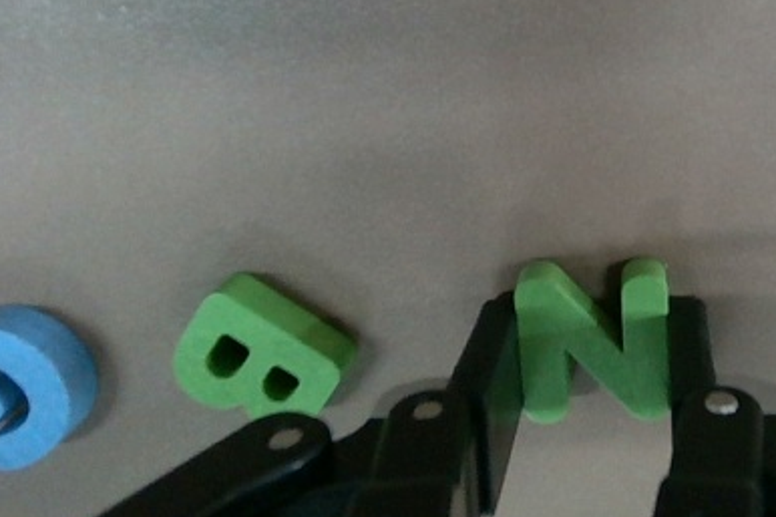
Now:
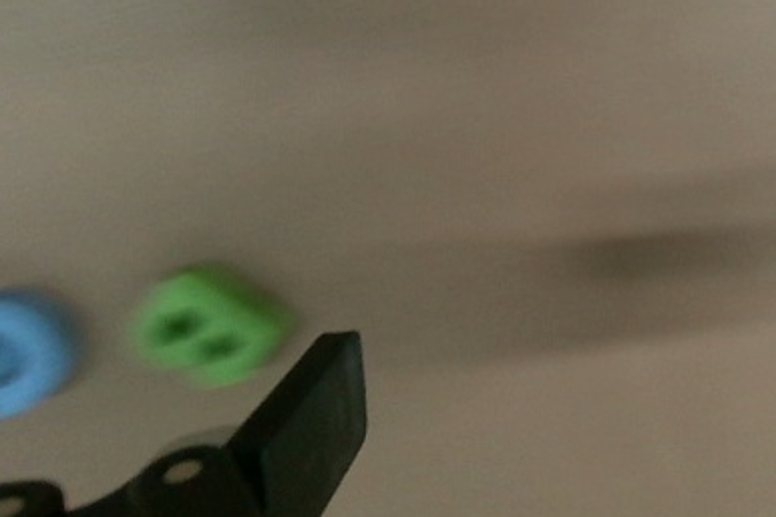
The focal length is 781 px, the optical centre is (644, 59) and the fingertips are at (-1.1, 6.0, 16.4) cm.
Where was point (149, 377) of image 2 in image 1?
[200, 415]
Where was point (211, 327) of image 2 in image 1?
[270, 356]
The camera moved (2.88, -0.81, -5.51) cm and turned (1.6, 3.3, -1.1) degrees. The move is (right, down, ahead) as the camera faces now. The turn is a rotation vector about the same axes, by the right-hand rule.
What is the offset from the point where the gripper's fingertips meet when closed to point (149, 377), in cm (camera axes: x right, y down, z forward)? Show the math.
In image 1: (200, 415)
Lens distortion: small
With the camera's turn undone = (200, 415) rotated by (-1.6, -3.3, 1.1) degrees = (124, 446)
Disparity in y = 446 - 377 = 69 px
Pixels from centre = 446 - 59 = 387 px
Depth = (focal length · move down - pixels from centre · move ahead) / disparity = (781 · (-0.81) - 387 · (-5.51)) / 69 = (-632.61 - (-2132.37)) / 69 = 1499.76 / 69 = 21.7 cm
Right of the camera ≈ -13.9 cm
Down from the camera ≈ 8.9 cm
Offset = (right, down, depth) - fingertips = (-13.9, 8.9, 21.7) - (-1.1, 6.0, 16.4) = (-12.8, 2.9, 5.3) cm
If I closed now, would that point be between the fingertips? no
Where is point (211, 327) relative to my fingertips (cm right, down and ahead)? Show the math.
In image 1: (270, 356)
Lens distortion: small
With the camera's turn undone = (270, 356) rotated by (-1.6, -3.3, 1.1) degrees = (202, 383)
Disparity in y = 383 - 327 = 56 px
Pixels from centre = 383 - 59 = 324 px
Depth = (focal length · move down - pixels from centre · move ahead) / disparity = (781 · (-0.81) - 324 · (-5.51)) / 56 = (-632.61 - (-1785.24)) / 56 = 1152.63 / 56 = 20.6 cm
Right of the camera ≈ -11.5 cm
Down from the camera ≈ 7.2 cm
Offset = (right, down, depth) - fingertips = (-11.5, 7.2, 20.6) - (-1.1, 6.0, 16.4) = (-10.4, 1.2, 4.2) cm
If I closed now, would that point be between the fingertips? no
